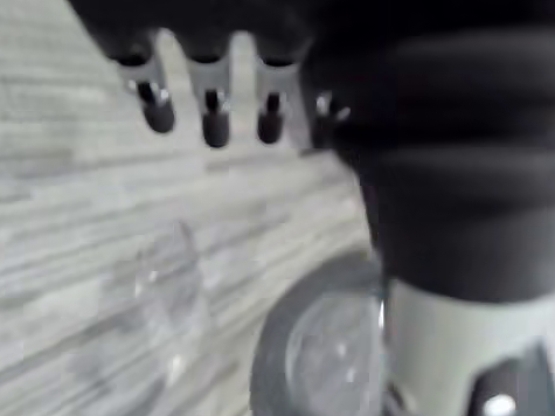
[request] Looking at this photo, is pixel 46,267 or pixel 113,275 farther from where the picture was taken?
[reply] Measured from the camera, the farther of pixel 46,267 and pixel 113,275 is pixel 113,275.
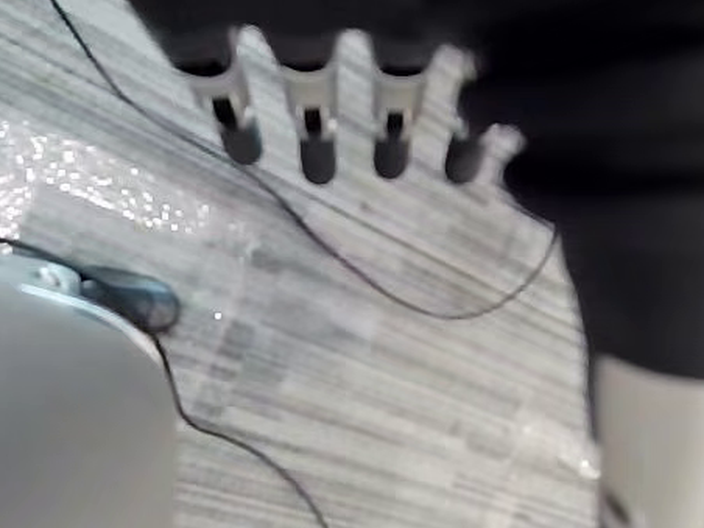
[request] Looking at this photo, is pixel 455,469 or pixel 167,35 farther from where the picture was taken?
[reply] Measured from the camera, the farther of pixel 455,469 and pixel 167,35 is pixel 455,469.
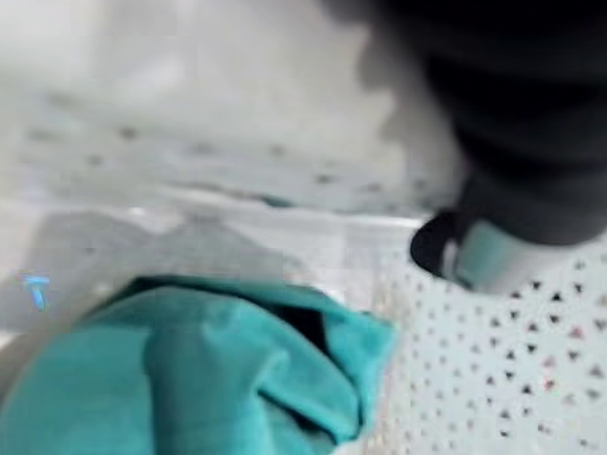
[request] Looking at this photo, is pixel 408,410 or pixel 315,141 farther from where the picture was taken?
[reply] Measured from the camera, the farther of pixel 408,410 and pixel 315,141 is pixel 408,410.
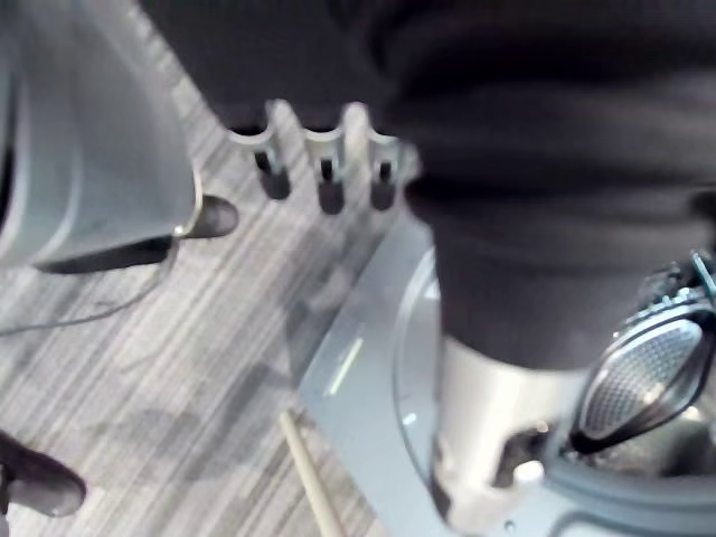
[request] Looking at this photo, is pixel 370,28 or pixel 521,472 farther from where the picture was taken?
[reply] Measured from the camera, the farther of pixel 370,28 and pixel 521,472 is pixel 521,472.
